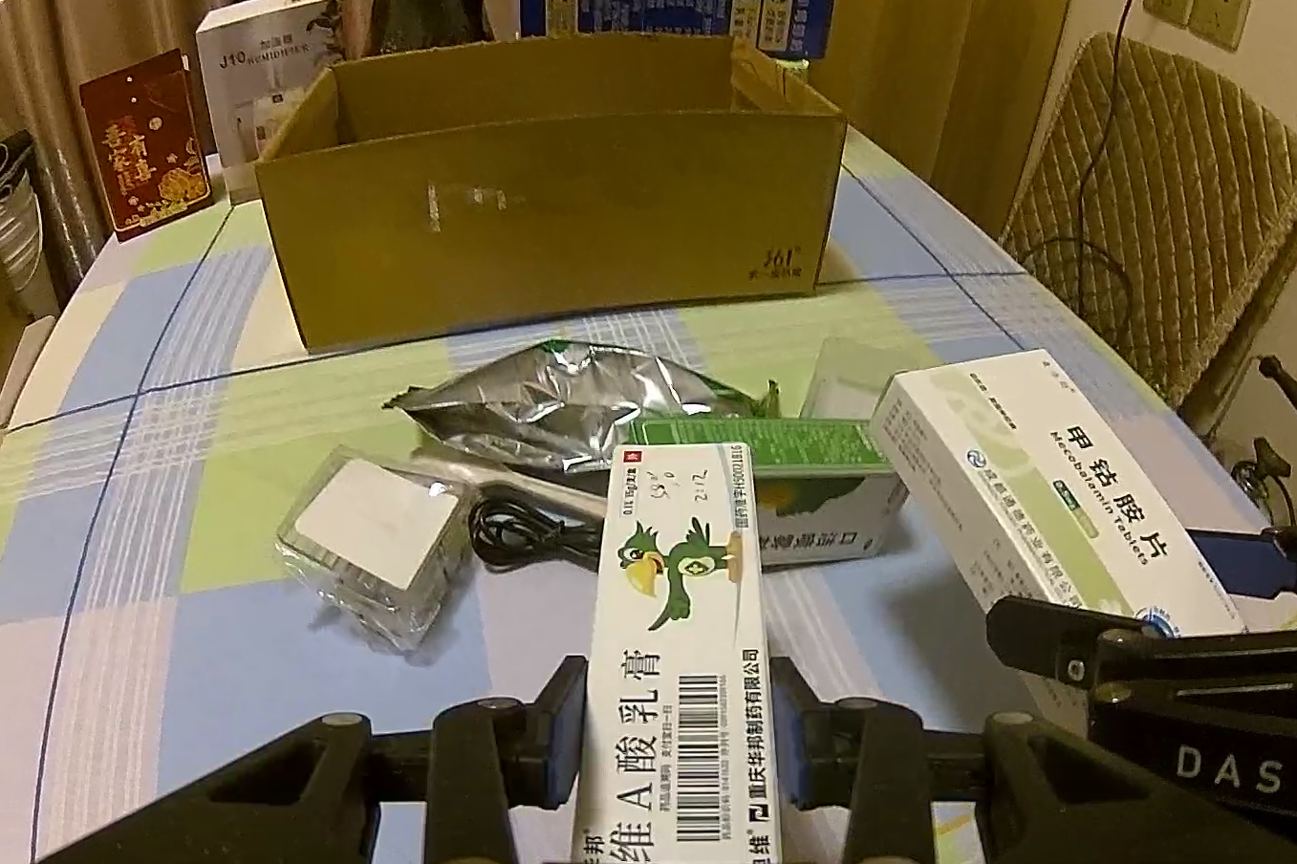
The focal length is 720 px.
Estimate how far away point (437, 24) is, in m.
0.483
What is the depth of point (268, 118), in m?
0.488
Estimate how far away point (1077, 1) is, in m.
0.774
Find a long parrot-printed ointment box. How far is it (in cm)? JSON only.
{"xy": [676, 777], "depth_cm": 12.8}
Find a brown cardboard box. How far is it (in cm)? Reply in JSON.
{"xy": [538, 178], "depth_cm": 35.6}
